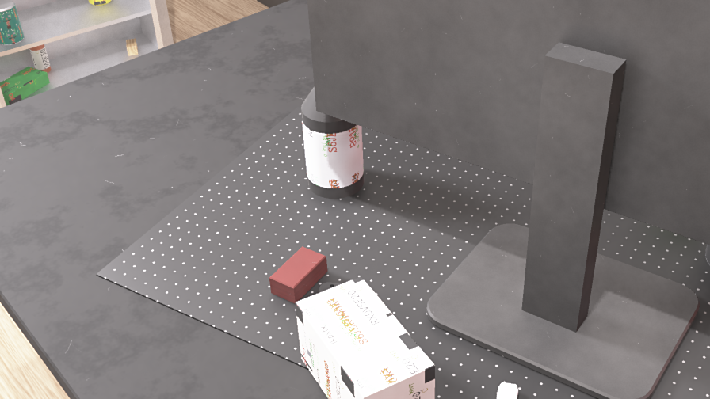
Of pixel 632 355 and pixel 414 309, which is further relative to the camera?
pixel 414 309

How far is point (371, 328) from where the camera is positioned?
2.530 feet

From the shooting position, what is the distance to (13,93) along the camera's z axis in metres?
2.683

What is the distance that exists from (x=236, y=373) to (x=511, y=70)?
0.364 m

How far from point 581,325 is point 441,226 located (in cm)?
20.2

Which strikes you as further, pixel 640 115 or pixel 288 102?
pixel 288 102

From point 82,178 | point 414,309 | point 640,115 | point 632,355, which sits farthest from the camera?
point 82,178

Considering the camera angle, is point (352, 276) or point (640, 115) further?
point (352, 276)

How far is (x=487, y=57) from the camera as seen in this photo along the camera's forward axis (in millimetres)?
770

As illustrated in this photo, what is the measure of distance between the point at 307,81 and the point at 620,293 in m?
0.549

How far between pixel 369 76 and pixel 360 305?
0.218 m

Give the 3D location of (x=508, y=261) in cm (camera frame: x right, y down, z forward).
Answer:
(15.4, 6.2, 92.3)

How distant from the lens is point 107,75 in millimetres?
1289

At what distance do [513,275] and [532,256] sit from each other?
87mm

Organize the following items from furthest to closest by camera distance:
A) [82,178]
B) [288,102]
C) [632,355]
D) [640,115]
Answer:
1. [288,102]
2. [82,178]
3. [632,355]
4. [640,115]

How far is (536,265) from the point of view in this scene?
2.712ft

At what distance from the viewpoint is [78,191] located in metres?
1.072

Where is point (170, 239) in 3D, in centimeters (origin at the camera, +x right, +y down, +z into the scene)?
(-19.8, 4.3, 99.1)

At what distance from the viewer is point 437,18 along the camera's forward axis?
2.555ft

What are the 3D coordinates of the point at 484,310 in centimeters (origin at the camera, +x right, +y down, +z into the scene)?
(12.2, 10.5, 86.9)

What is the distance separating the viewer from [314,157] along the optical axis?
101.0 cm

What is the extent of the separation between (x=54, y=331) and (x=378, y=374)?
1.143ft

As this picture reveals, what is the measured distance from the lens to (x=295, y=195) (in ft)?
3.421
